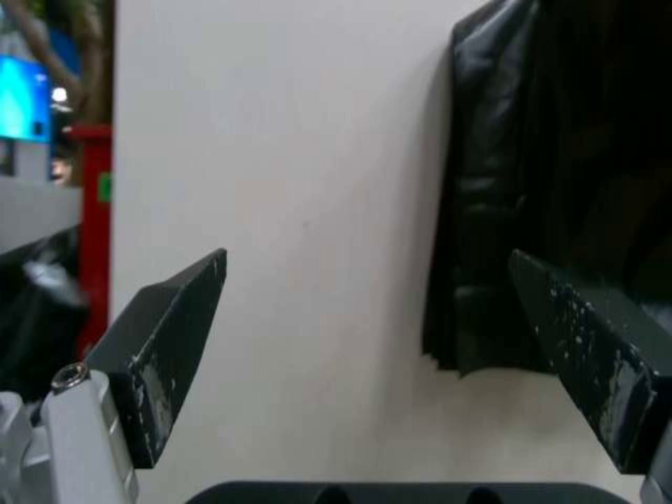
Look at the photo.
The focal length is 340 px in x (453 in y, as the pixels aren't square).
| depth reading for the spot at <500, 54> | 14 inches |
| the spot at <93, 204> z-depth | 24 inches |
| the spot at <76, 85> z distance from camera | 32 inches |
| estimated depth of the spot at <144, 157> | 19 inches |
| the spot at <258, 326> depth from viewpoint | 19 inches |
